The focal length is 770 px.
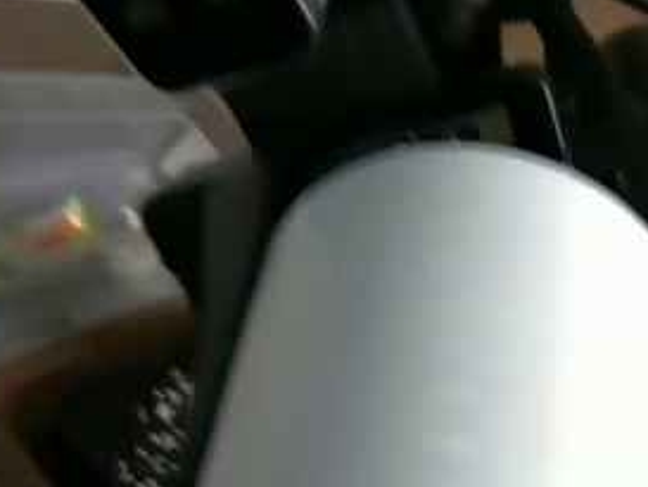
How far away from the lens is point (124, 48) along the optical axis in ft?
0.55

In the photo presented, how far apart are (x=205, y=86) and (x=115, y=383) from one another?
400 millimetres

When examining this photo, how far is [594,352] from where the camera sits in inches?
3.24

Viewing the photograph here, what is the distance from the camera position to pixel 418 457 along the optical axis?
0.07 m

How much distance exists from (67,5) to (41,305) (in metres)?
0.47

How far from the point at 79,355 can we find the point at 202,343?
424 mm

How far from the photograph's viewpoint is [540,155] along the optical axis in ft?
0.56

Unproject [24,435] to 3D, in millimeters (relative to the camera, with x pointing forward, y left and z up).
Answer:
(463, 171, -112)

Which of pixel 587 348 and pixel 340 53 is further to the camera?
pixel 340 53

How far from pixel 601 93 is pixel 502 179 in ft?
0.47

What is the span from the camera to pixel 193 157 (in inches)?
28.09

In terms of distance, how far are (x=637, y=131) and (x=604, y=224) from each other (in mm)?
134

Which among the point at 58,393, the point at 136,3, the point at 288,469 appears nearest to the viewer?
the point at 288,469

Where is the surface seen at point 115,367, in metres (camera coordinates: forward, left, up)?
(0.547, 0.141, -0.086)

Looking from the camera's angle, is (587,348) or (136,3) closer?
(587,348)

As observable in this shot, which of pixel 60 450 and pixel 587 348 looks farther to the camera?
pixel 60 450

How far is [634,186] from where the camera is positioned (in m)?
0.22

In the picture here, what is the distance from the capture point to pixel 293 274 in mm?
101

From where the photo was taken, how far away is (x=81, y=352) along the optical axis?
1.766 feet

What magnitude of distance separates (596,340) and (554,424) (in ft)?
0.04

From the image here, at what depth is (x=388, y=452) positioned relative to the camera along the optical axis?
7.4 cm

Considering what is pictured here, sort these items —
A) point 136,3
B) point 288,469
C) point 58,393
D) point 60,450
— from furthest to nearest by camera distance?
1. point 58,393
2. point 60,450
3. point 136,3
4. point 288,469

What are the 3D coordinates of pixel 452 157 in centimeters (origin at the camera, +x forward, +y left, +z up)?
(10.0, -1.7, 1.1)
